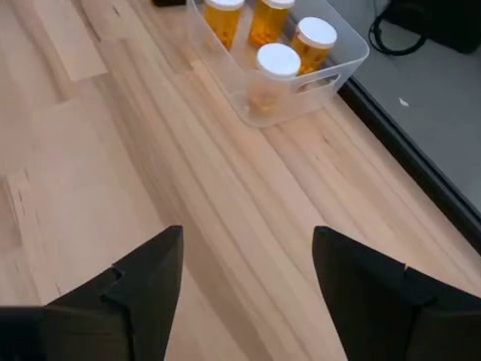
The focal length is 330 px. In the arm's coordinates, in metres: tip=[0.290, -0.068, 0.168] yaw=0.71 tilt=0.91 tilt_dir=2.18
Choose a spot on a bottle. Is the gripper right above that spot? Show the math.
Bottle: pixel (316, 34)
Going straight down, the gripper lands at: (206, 320)
Offset right in the picture ≈ 0.105 m
Offset up in the picture ≈ 0.284 m
Picture right, in the arm's axes = (cos(yaw), sin(yaw)) = (cos(0.71), sin(0.71)) = (0.758, 0.652)
Picture up, in the arm's axes = (-sin(yaw), cos(yaw)) = (-0.652, 0.758)
Move = offset right × picture right + offset up × picture up = 0.105 × (0.758, 0.652) + 0.284 × (-0.652, 0.758) = (-0.106, 0.284) m
New position = tip + move = (0.290, -0.068) + (-0.106, 0.284) = (0.184, 0.216) m
Length of the move = √((-0.106)² + 0.284²) = 0.303 m
Lined up (within 0.02 m)? 0.303 ≥ 0.02, so no
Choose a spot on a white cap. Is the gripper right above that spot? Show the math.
White cap: pixel (278, 58)
Going straight down, the gripper lands at: (206, 320)
Offset right in the picture ≈ 0.057 m
Offset up in the picture ≈ 0.231 m
Picture right, in the arm's axes = (cos(yaw), sin(yaw)) = (cos(0.71), sin(0.71)) = (0.758, 0.652)
Picture up, in the arm's axes = (-sin(yaw), cos(yaw)) = (-0.652, 0.758)
Move = offset right × picture right + offset up × picture up = 0.057 × (0.758, 0.652) + 0.231 × (-0.652, 0.758) = (-0.107, 0.212) m
New position = tip + move = (0.290, -0.068) + (-0.107, 0.212) = (0.183, 0.144) m
Length of the move = √((-0.107)² + 0.212²) = 0.237 m
Lined up (within 0.02 m)? 0.237 ≥ 0.02, so no
